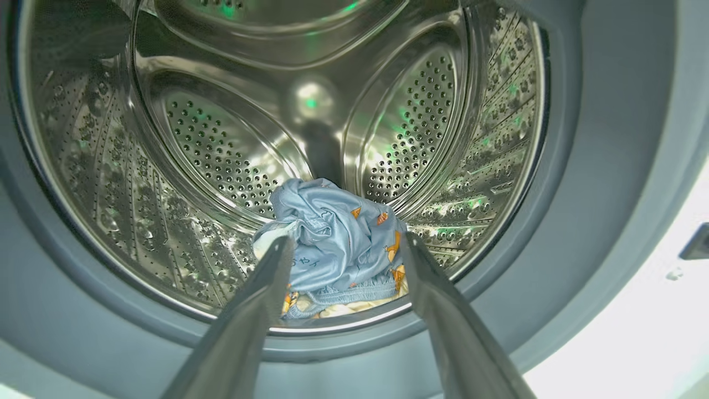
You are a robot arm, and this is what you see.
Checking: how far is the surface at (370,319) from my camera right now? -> 25.4 cm
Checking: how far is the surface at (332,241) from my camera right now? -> 28.5 cm
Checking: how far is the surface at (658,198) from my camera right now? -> 10.5 cm
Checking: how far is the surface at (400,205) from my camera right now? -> 49.5 cm
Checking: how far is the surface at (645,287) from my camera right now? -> 13.9 cm
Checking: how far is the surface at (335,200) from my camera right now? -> 29.6 cm
